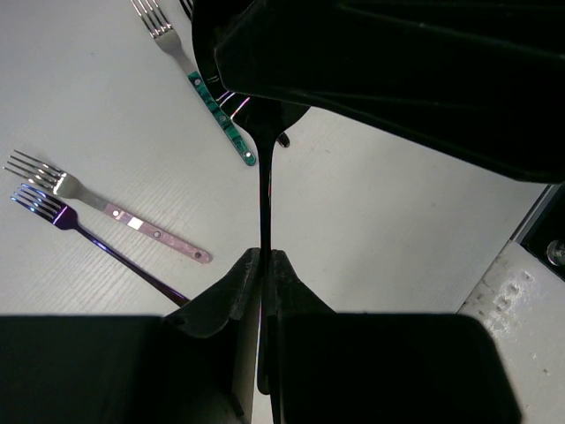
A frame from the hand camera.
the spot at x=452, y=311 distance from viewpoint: 37 centimeters
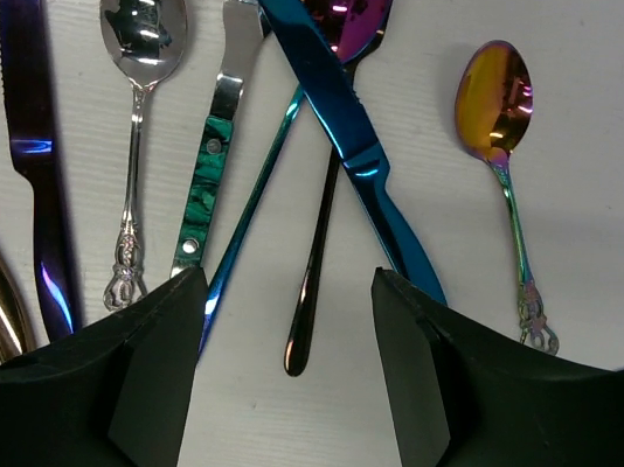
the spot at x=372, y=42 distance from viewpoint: 19 centimeters
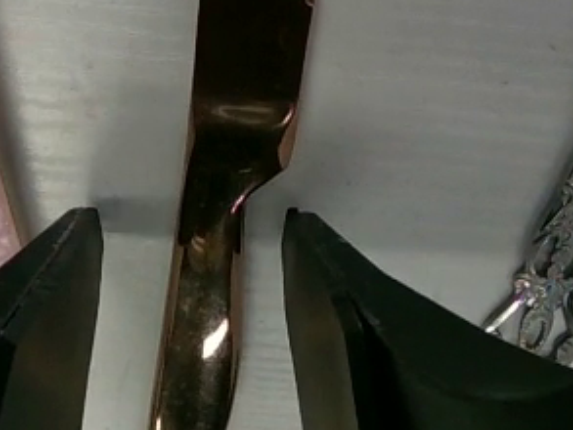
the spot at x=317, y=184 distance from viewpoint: 15 centimeters
